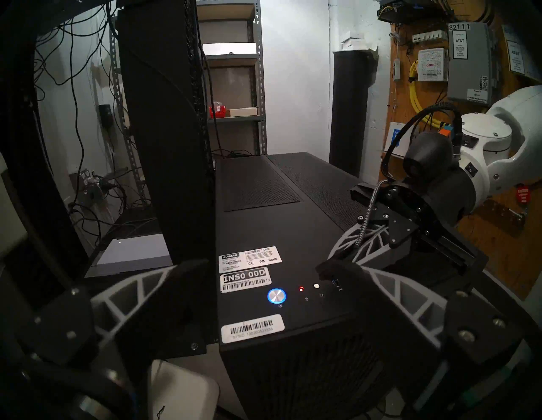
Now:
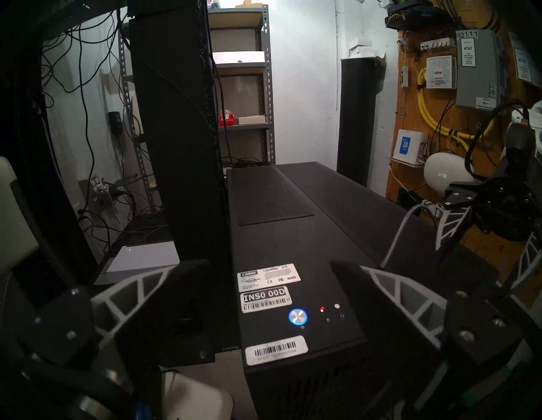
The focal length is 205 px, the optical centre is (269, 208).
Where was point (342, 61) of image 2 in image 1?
[335, 53]
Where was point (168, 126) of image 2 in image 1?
[154, 113]
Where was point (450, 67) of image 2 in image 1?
[441, 60]
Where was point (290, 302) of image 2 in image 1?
[269, 282]
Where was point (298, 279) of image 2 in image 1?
[279, 260]
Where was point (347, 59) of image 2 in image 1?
[339, 52]
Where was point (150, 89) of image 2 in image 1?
[136, 77]
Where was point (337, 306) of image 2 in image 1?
[317, 285]
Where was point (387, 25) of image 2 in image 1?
[379, 18]
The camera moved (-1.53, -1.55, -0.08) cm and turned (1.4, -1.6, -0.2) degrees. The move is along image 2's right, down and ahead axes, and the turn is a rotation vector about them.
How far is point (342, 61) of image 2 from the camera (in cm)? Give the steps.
Same point in image 1: (335, 53)
Lens distortion: too large to triangulate
Estimated depth ≈ 145.7 cm
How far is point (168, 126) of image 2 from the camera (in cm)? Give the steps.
Same point in image 1: (154, 113)
Lens distortion: too large to triangulate
Estimated depth ≈ 40.5 cm
